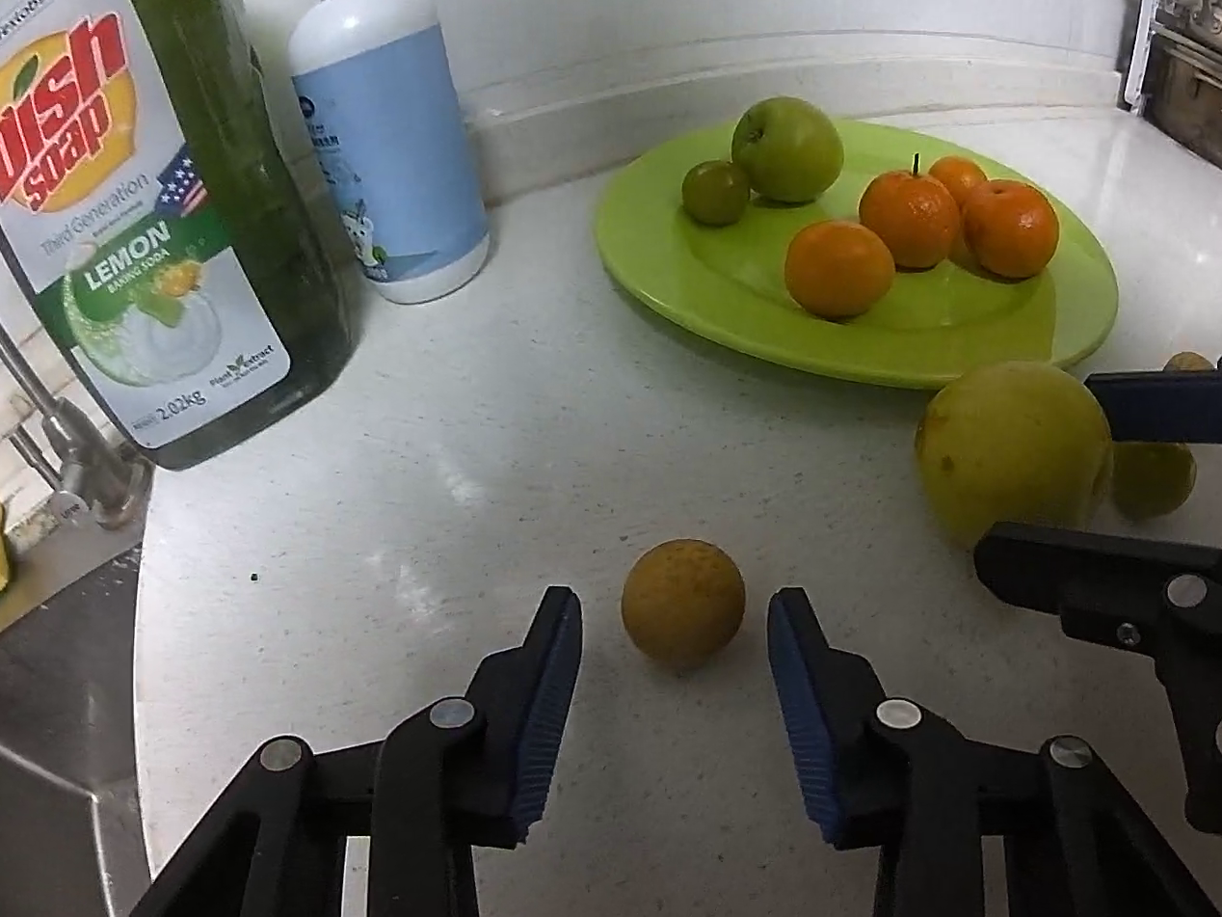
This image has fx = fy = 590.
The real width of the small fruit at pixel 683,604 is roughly 2.7 cm.
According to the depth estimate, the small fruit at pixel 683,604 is 11.4 cm from the camera.
